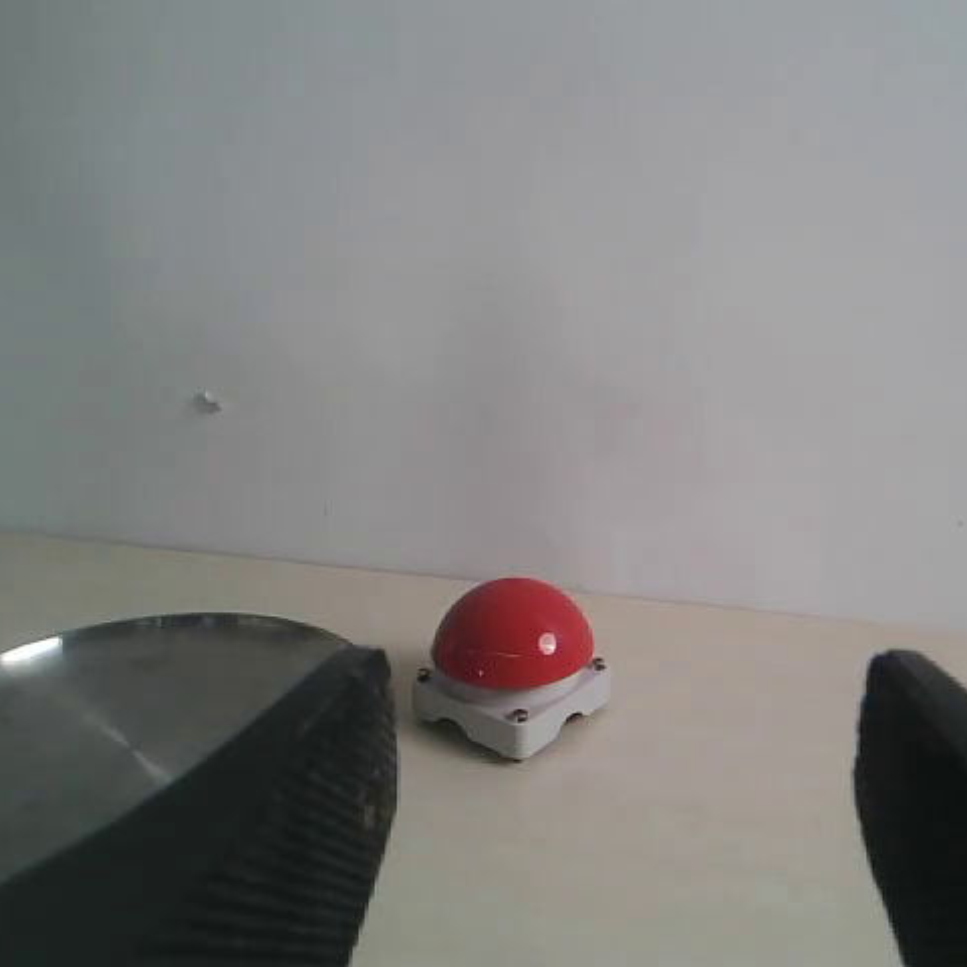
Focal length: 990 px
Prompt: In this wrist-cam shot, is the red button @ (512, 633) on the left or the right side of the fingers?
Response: Left

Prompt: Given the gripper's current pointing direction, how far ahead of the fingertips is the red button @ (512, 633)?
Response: Approx. 35.8 cm

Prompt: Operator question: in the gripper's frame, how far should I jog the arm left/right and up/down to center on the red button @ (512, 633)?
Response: Left: 5.6 cm, then down: 20.3 cm

